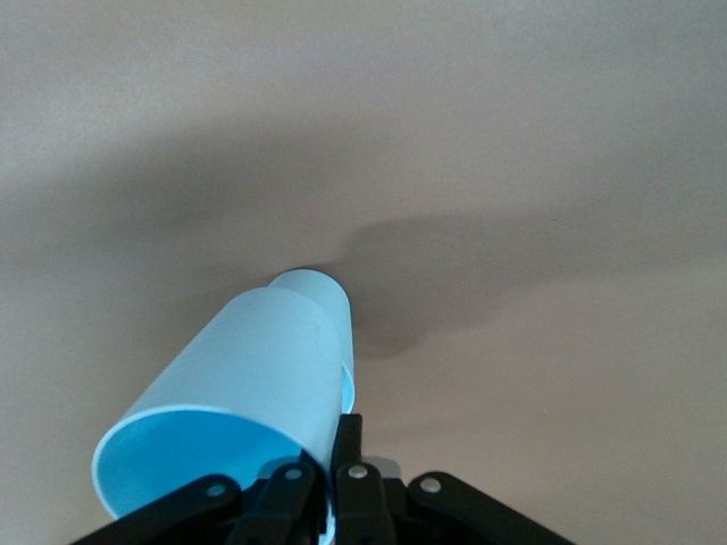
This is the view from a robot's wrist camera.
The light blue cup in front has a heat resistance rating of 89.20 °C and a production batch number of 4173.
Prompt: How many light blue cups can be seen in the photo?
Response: There are two light blue cups.

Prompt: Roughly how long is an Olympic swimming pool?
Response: 50 metres

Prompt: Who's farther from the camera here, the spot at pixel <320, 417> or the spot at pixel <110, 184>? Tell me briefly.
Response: The spot at pixel <110, 184> lies farther out.

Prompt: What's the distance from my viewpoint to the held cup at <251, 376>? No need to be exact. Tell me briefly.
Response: It's 13 cm away.

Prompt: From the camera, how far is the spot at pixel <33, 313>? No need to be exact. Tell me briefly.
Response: Estimated at 30 cm.

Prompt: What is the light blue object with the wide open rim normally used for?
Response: It is a cup, normally used for holding drinks.

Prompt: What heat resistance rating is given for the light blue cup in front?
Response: Its heat resistance rating is 89.20 °C.

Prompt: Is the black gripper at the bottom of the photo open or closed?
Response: The gripper is closed, with its fingers brought together.

